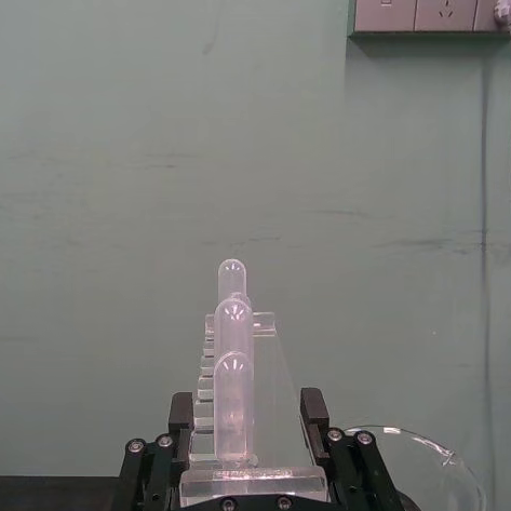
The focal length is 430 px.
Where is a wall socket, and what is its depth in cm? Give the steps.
Position in the image: (372, 16)
Endpoints: (349, 17), (494, 17)
Size in pixels = 494 - 349 = 145 px
Actual size ≈ 20.4 cm
Distance = focal length * actual size / size in pixels = 430 * 20.4 / 145 = 60.5 cm
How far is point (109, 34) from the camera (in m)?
0.626
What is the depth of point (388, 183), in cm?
68.0
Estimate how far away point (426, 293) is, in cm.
72.3
